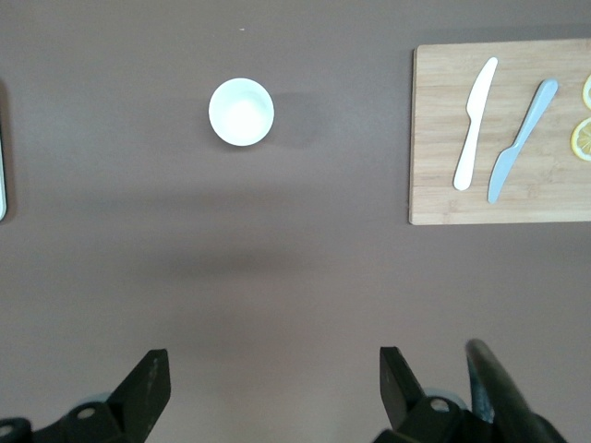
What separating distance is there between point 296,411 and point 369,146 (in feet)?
1.42

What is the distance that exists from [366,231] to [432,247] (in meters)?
0.10

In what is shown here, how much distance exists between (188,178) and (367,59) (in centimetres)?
29.5

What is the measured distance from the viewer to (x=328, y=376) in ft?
1.85

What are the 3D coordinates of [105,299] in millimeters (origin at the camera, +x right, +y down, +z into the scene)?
(-297, 118, 548)

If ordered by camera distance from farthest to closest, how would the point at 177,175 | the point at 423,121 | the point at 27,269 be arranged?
the point at 27,269 > the point at 177,175 > the point at 423,121

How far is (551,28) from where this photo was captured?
1.508 feet

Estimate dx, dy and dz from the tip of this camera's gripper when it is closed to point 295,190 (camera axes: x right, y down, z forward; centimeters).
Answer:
(0.8, -10.6, 34.5)

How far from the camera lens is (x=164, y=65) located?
1.581 ft

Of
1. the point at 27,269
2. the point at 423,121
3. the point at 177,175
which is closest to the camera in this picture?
the point at 423,121

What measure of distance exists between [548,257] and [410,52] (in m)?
0.36

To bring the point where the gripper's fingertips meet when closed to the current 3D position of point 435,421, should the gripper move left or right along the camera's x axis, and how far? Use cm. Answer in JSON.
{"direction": "right", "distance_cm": 4.8}

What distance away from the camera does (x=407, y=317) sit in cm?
54.1

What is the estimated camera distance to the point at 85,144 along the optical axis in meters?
0.51

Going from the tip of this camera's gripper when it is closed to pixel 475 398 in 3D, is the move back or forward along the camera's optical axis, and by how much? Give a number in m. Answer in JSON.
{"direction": "back", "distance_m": 0.037}

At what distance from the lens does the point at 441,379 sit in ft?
1.84

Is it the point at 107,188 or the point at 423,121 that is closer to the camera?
the point at 423,121

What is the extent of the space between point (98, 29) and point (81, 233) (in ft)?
0.94

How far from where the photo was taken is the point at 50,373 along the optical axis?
1.889 feet

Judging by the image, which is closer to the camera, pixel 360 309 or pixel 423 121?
pixel 423 121

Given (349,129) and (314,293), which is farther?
(314,293)

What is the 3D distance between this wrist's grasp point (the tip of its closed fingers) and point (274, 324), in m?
0.40

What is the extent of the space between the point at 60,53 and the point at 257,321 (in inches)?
18.40

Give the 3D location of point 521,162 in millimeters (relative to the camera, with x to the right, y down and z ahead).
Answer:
(304, -82, 481)

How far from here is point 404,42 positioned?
0.47 meters

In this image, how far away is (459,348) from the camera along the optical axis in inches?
21.59

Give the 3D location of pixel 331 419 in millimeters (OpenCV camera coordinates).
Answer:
(54, 320, 578)
